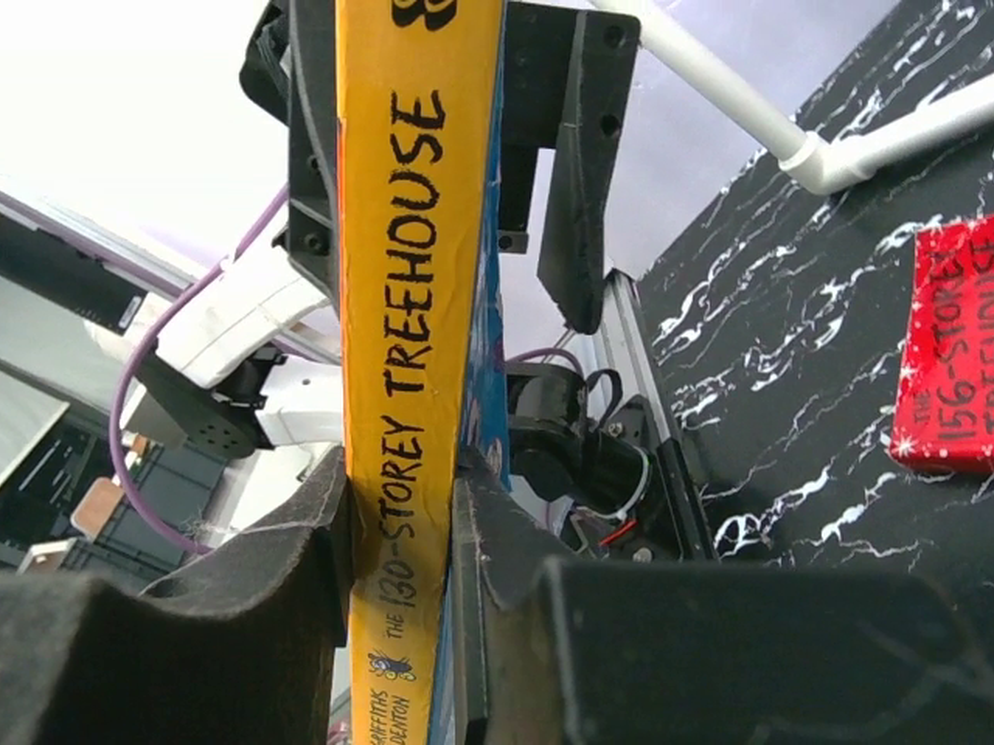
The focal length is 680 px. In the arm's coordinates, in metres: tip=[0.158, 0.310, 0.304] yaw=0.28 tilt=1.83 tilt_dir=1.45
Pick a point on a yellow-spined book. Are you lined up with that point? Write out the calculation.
Yellow-spined book: pixel (418, 45)
Where the gripper would land, going straight down: right of the picture
Offset right in the picture ≈ 0.069 m (as if seen from straight overhead; perspective puts the point's pixel left of the landing spot)
Offset up in the picture ≈ -0.038 m
Picture right, in the arm's axes = (cos(yaw), sin(yaw)) = (cos(0.28), sin(0.28)) = (0.961, 0.276)
Picture up, in the arm's axes = (-sin(yaw), cos(yaw)) = (-0.276, 0.961)
Move = offset right × picture right + offset up × picture up = 0.069 × (0.961, 0.276) + (-0.038) × (-0.276, 0.961) = (0.077, -0.017) m
New position = tip + move = (0.158, 0.310) + (0.077, -0.017) = (0.235, 0.293) m
Length of the move = √(0.077² + (-0.017)²) = 0.079 m
Lined up (within 0.02 m)? 0.079 ≥ 0.02, so no
